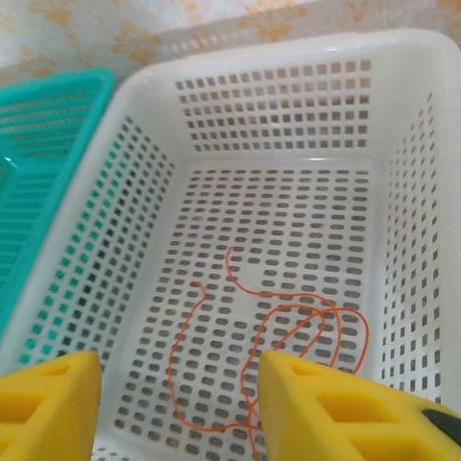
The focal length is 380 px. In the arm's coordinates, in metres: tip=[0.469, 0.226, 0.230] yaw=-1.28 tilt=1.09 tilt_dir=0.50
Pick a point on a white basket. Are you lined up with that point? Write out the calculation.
White basket: at (314, 156)
Spot straight below the gripper: (292, 436)
Error right in the image ≈ 0.059 m
Error up in the image ≈ 0.226 m
Image right, in the arm's axes = (cos(yaw), sin(yaw)) = (cos(-1.28), sin(-1.28)) = (0.287, -0.958)
Image up, in the arm's axes = (-sin(yaw), cos(yaw)) = (0.958, 0.287)
Move = error right · image right + error up · image up = 0.059 · (0.287, -0.958) + 0.226 · (0.958, 0.287) = (0.233, 0.008) m
New position = tip + move = (0.469, 0.226) + (0.233, 0.008) = (0.702, 0.234) m
Length of the move = √(0.233² + 0.008²) = 0.233 m
Lined up (within 0.02 m)? 0.233 ≥ 0.02, so no
